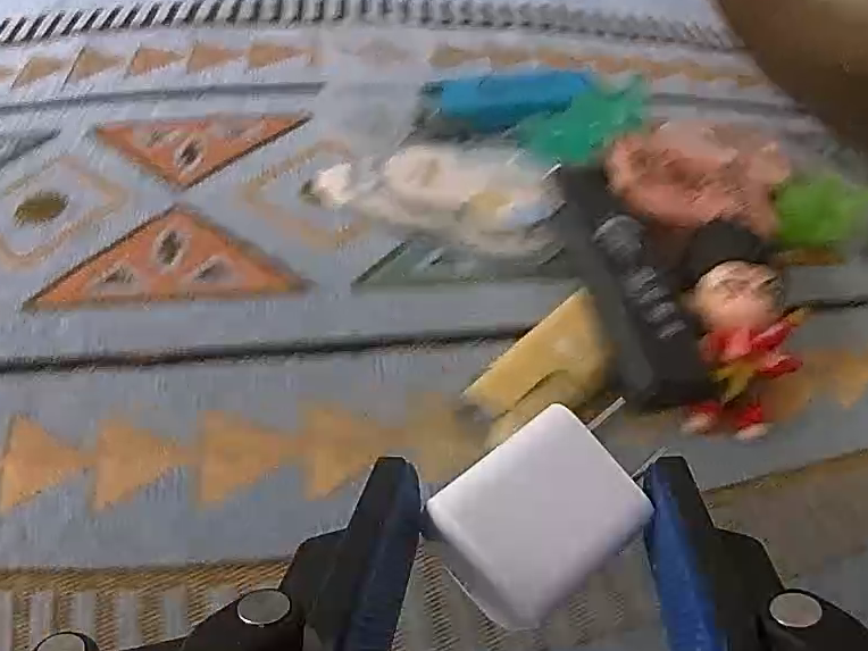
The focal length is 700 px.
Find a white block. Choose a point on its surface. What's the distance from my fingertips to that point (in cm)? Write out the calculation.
Where the fingertips would meet: pixel (523, 478), depth: about 13.1 cm
White block: pixel (548, 503), depth: about 10.4 cm
Ahead = object depth - fingertip depth = 10.4 - 13.1 = -2.7 cm
Right of the fingertips: about 0.4 cm
Down from the fingertips: about -0.3 cm
Distance = sqrt(ahead^2 + right^2 + down^2) = sqrt((-2.7)^2 + 0.4^2 + (-0.3)^2) = 2.7 cm
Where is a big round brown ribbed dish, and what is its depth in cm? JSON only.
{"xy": [851, 32], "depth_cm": 24.0}
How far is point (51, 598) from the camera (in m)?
0.115
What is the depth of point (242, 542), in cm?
13.7
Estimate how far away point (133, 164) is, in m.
0.208
